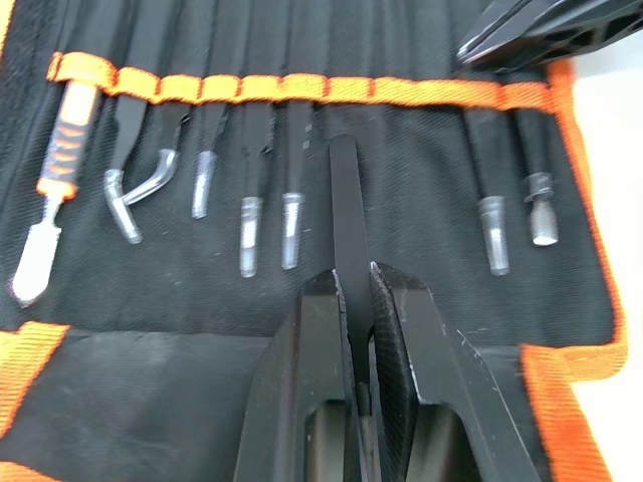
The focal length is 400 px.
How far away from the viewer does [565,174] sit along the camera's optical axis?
131 mm

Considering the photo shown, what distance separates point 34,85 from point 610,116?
0.673ft

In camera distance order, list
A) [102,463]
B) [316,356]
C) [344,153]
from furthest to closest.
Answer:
[344,153] → [102,463] → [316,356]

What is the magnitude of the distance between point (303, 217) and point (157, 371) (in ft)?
0.202

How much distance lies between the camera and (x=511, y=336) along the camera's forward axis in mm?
114

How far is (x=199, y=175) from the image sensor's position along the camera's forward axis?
0.130 meters

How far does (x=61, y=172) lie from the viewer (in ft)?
0.413

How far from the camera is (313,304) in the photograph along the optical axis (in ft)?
0.238

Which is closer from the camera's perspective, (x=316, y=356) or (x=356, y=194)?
(x=316, y=356)

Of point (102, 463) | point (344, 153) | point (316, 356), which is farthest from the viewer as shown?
point (344, 153)

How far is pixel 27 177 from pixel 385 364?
0.129 meters

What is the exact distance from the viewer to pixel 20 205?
0.125m

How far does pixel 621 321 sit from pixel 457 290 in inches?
1.91

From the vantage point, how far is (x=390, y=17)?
15.5 cm

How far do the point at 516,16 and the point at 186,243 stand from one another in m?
0.133

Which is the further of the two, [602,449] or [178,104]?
[178,104]

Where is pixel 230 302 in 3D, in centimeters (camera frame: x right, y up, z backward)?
(-2.7, -1.8, -11.6)

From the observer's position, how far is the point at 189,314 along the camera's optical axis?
4.54 inches

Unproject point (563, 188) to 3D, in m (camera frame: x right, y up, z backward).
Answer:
(0.080, 0.017, -0.130)

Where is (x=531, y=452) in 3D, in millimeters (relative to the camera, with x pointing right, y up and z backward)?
(55, -56, -103)

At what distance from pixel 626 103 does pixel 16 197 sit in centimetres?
21.2

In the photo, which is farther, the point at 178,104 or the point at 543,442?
the point at 178,104

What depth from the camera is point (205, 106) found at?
0.141 meters
